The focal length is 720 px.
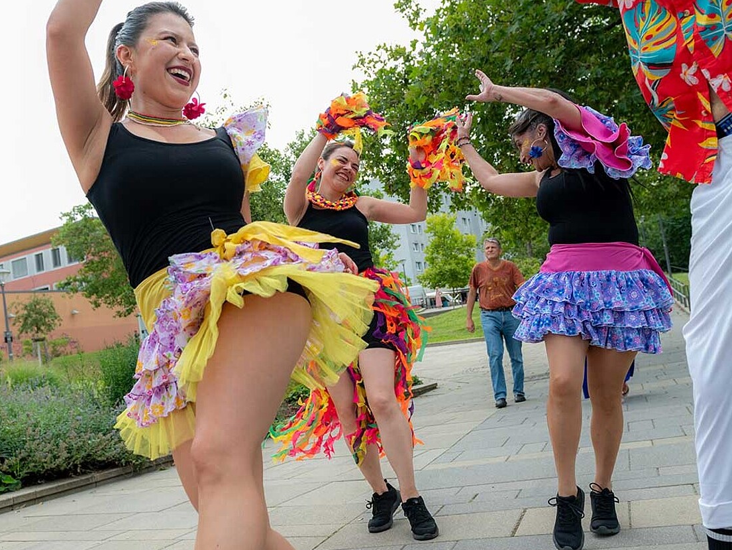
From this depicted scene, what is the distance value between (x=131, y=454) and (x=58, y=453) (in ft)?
2.66

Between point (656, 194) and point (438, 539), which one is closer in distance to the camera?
point (438, 539)

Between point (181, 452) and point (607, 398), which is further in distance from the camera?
point (607, 398)

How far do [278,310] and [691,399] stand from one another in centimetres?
624

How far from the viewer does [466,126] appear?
4218 millimetres

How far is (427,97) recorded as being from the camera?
12.1 meters

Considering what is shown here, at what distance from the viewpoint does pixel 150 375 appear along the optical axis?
2.13 metres

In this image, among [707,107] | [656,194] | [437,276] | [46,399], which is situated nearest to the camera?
[707,107]

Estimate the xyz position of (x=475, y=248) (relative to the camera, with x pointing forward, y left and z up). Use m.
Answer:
(60.77, -9.15, 2.22)

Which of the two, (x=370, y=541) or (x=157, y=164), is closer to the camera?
(x=157, y=164)

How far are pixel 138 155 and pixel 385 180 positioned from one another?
11.6 meters

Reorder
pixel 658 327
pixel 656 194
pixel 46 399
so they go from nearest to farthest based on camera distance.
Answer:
1. pixel 658 327
2. pixel 46 399
3. pixel 656 194

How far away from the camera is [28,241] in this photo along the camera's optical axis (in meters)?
65.3

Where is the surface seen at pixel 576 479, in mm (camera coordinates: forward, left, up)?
(4231, -1223, -1185)

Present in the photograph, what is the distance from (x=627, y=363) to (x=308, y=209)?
2021mm

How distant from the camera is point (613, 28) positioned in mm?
10943

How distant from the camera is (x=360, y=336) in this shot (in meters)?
2.45

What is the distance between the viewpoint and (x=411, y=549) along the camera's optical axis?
3452 mm

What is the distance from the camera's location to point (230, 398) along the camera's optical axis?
180 cm

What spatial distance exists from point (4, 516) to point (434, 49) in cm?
925

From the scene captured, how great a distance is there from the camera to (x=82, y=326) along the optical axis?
5048 cm

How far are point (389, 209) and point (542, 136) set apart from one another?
1.32m

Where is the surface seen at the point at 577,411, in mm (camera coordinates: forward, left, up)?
(3222, -938, -604)
